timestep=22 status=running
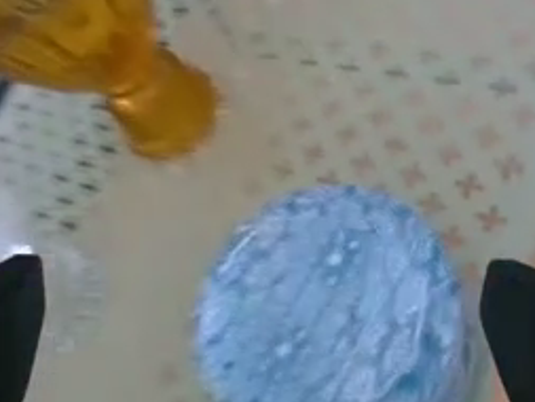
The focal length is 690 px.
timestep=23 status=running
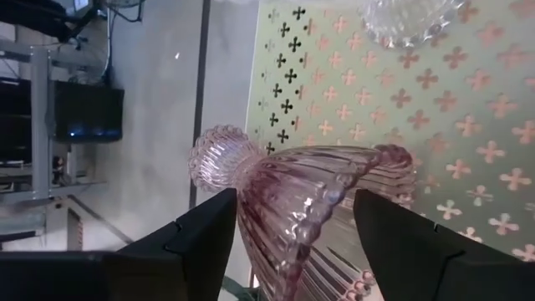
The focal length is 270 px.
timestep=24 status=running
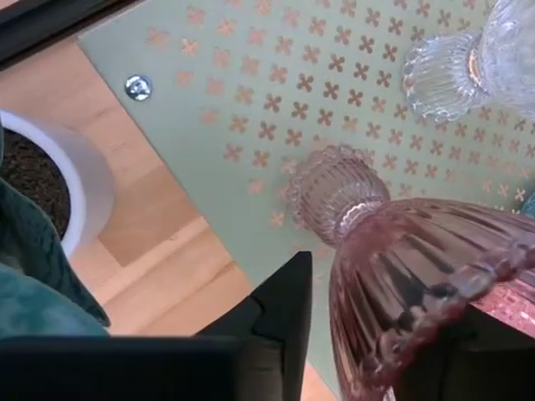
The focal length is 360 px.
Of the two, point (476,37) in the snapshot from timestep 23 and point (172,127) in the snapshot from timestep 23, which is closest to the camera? point (476,37) in the snapshot from timestep 23
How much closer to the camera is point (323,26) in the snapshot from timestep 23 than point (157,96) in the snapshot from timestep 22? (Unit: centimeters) 9.7 cm
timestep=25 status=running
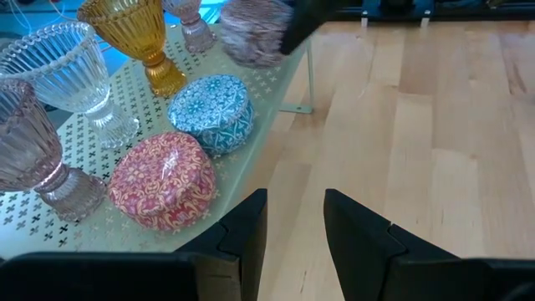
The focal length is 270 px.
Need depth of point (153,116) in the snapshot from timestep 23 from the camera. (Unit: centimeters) 197.3 cm
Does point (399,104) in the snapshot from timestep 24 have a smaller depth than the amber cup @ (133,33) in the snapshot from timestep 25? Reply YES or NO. YES
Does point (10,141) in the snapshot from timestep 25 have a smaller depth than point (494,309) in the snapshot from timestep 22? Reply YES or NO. NO
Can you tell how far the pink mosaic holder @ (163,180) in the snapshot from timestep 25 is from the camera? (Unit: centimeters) 16.3 cm
